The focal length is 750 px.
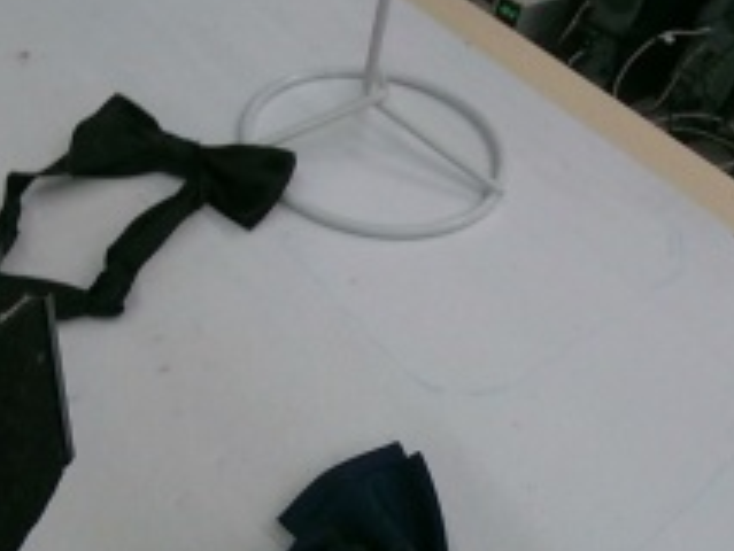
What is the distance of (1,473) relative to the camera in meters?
0.073

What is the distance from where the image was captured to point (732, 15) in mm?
1566

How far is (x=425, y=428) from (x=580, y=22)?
4.959 ft

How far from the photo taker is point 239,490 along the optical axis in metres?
0.244

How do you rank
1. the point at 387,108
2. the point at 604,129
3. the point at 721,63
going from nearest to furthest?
the point at 387,108 < the point at 604,129 < the point at 721,63

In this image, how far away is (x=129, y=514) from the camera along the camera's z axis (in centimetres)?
23.2

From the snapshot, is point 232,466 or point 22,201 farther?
point 22,201

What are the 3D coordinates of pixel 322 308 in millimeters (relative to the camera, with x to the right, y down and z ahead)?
(-19, 13, 306)

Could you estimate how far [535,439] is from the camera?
0.911ft

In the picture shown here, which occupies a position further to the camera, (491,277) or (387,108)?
(387,108)

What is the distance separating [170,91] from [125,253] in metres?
0.136

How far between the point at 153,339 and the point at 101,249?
0.053m

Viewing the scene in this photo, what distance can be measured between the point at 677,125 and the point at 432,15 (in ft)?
4.354

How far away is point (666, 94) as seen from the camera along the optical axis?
5.690ft

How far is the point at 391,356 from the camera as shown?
0.293m

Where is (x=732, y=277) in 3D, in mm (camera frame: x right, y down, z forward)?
(172, 1, 359)

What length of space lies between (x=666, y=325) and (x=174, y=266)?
213 mm

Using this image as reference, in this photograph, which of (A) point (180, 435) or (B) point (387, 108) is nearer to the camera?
(A) point (180, 435)

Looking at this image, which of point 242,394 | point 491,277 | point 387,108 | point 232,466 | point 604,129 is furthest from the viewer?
point 604,129

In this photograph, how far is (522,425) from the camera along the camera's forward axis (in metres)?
0.281

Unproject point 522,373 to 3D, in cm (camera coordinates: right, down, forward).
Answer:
(6.1, 3.9, 29.9)

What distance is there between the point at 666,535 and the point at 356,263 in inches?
6.24

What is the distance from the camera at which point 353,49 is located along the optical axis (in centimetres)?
45.1
